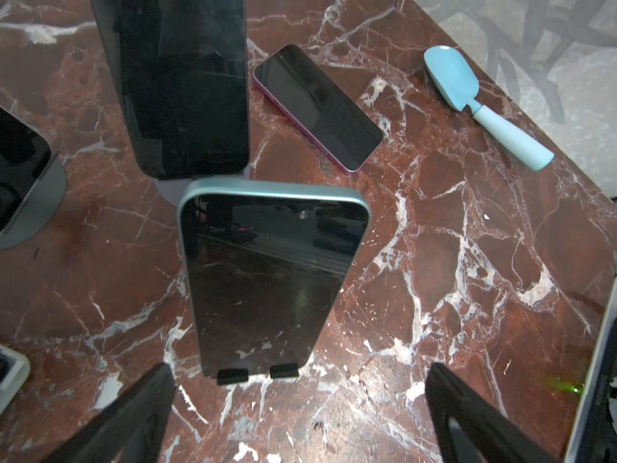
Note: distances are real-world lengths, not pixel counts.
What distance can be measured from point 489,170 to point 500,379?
8.99 inches

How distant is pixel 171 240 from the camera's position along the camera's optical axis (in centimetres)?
21.0

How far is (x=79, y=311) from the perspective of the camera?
0.180 meters

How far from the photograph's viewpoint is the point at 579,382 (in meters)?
0.288

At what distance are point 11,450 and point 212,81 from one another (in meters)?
0.242

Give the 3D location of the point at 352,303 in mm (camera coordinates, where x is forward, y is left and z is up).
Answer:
(239, -40, -62)

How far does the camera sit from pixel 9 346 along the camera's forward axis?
0.164 meters

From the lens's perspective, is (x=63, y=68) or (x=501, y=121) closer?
(x=63, y=68)

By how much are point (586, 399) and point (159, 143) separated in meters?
0.453

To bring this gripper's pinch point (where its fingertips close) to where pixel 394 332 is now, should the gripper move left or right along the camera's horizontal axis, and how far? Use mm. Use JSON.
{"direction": "right", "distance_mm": 82}

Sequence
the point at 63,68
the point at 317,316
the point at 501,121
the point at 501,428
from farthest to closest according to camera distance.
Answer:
the point at 501,121, the point at 63,68, the point at 317,316, the point at 501,428

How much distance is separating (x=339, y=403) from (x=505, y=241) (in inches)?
10.22

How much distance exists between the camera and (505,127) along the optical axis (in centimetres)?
34.0

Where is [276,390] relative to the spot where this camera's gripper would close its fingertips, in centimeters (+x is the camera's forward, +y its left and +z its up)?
(10.8, 2.2, -6.6)

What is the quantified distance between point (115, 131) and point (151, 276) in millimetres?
125

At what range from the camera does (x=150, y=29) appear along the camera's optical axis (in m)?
0.127

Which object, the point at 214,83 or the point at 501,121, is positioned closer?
the point at 214,83

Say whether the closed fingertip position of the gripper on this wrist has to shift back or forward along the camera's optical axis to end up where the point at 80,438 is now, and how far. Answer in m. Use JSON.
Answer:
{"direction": "back", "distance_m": 0.034}

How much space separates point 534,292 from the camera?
0.305 metres

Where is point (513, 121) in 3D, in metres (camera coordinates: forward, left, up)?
(0.383, -0.294, 0.148)

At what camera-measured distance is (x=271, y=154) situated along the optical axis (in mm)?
258

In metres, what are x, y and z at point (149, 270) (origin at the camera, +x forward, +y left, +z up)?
(0.200, 0.126, -0.028)

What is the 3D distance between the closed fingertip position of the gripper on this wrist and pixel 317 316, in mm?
48

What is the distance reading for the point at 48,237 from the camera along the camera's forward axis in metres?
0.186

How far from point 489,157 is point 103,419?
0.426m

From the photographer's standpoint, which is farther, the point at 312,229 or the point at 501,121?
the point at 501,121

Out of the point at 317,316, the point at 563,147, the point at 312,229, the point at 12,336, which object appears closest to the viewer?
the point at 312,229
